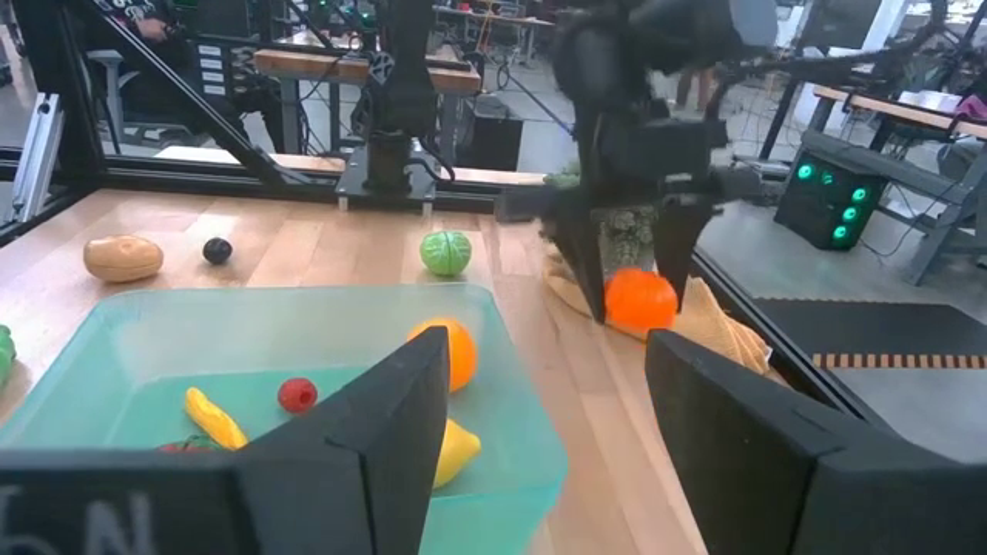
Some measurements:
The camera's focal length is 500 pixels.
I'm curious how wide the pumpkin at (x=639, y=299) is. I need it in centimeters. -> 4.8
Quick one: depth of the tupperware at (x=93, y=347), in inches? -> 11.0
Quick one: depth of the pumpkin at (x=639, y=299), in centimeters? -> 33.9
